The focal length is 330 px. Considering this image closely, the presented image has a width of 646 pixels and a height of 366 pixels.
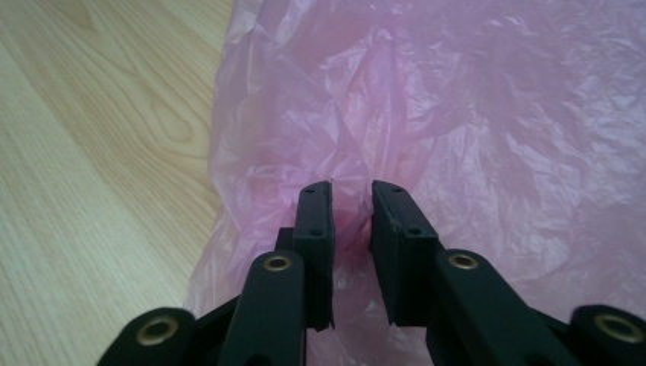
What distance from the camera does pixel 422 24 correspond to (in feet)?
0.553

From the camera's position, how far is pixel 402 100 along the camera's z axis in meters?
0.132

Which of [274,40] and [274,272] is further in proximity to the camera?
[274,40]

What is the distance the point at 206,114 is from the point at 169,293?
7.4cm

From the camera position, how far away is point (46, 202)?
0.123 meters

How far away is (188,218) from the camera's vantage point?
0.387 ft

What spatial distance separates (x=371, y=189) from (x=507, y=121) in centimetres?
6.4

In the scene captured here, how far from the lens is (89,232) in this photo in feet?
0.380

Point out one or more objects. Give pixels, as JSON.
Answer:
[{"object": "pink film", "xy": [474, 114]}]

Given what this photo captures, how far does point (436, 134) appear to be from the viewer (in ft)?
0.385

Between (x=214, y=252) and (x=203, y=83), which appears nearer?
(x=214, y=252)

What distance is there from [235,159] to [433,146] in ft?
0.223

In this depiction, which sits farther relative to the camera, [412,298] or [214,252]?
[214,252]

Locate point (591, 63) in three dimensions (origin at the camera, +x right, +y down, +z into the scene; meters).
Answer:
(0.121, -0.054, 0.147)

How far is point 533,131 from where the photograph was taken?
0.117 meters

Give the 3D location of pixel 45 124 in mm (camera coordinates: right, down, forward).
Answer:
(-121, -26, 143)

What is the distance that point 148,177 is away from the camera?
127 millimetres

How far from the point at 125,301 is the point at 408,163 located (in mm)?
100
